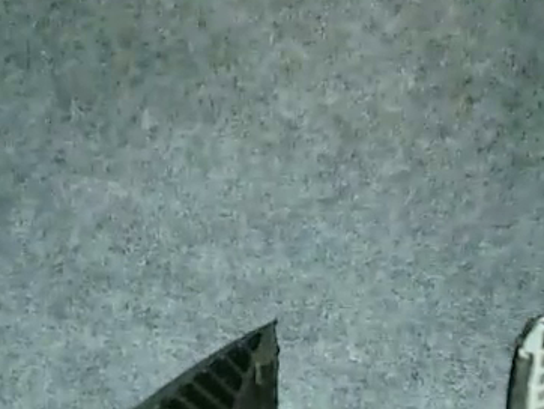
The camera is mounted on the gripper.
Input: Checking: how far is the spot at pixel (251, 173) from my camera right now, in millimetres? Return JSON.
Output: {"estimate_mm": 262}
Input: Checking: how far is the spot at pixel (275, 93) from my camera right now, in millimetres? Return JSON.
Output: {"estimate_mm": 263}
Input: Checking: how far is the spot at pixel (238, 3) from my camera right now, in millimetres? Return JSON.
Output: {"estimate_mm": 268}
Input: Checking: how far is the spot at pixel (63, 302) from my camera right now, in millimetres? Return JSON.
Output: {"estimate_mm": 269}
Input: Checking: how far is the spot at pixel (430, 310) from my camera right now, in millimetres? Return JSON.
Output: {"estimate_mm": 249}
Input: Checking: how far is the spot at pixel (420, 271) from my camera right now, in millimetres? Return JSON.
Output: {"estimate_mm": 251}
